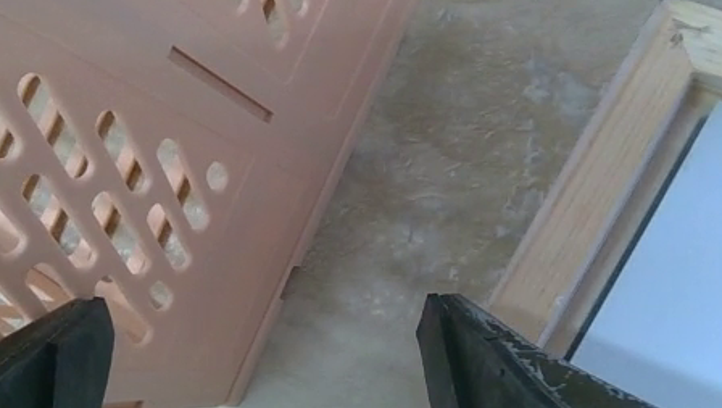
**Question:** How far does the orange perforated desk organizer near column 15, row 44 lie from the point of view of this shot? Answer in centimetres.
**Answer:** 11.1 cm.

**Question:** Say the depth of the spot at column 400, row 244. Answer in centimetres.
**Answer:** 20.5 cm.

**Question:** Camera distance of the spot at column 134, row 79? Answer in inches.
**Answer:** 5.3 in.

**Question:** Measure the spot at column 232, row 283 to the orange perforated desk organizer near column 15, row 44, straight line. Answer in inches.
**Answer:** 3.7 in.

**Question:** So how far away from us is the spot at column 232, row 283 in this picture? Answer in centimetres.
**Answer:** 18.7 cm.

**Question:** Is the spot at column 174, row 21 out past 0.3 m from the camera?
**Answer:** No.

